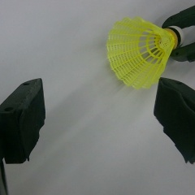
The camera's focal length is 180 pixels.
Q: Estimate the real-world distance between point (23, 174) and the held shuttlecock at (140, 50). Give it in inches.
A: roughly 6.7 in
Q: Could you estimate how far point (171, 28) is from the camera? Give it in inches.
A: roughly 7.4 in
Q: The held shuttlecock at (140, 50) — depth? Give it in inches.
A: roughly 7.4 in
Q: From the viewpoint of this shot, is point (63, 181) under 10 in away?
A: yes
Q: Could you estimate how far point (23, 174) is from the camera? Give it in inches.
A: roughly 6.3 in
Q: Which sits further from the lens, point (17, 58) or point (182, 76)?
A: point (182, 76)
Q: Is point (57, 184) at less than 3 in from the camera?
A: no
